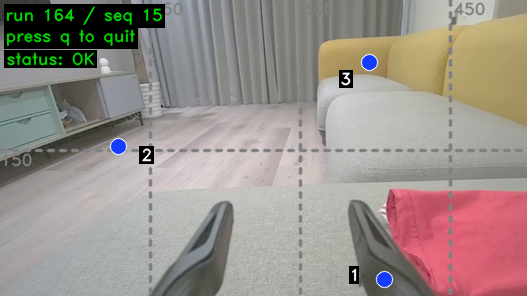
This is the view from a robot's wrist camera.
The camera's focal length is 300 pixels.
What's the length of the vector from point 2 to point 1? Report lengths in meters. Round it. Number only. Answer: 2.5
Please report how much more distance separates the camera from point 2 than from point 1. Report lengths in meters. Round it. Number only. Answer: 2.2
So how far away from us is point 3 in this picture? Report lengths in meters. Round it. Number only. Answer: 2.6
